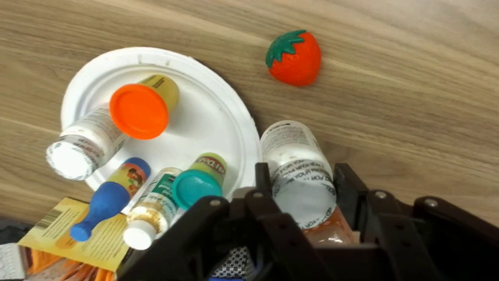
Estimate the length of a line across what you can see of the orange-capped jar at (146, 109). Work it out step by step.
Actual size ≈ 4.8 cm
Opposite edges: (137, 83), (156, 136)
Size in pixels = √((156 − 137)² + (136 − 83)²) = 56 px
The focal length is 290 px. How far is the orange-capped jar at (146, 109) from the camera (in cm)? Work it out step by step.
Distance = focal length × actual size / size in pixels = 290 × 4.8 / 56 = 24.9 cm
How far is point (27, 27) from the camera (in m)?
0.281
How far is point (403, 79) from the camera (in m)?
0.262
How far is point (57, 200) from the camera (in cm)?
38.6
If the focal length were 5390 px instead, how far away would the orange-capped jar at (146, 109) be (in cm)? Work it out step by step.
Distance = focal length × actual size / size in pixels = 5390 × 4.8 / 56 = 462.0 cm
